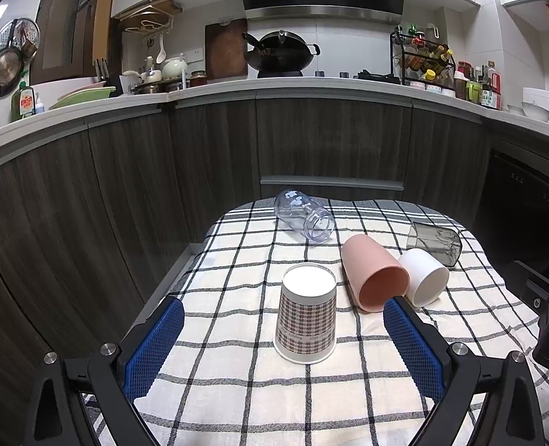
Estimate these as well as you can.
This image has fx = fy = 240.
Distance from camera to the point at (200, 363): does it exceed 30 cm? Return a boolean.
False
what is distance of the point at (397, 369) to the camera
Its depth is about 20 cm.
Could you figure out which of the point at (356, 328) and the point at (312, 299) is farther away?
The point at (356, 328), by depth.
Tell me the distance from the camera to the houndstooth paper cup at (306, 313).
Its depth is about 20 cm.
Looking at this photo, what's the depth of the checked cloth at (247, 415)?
Around 17 cm.
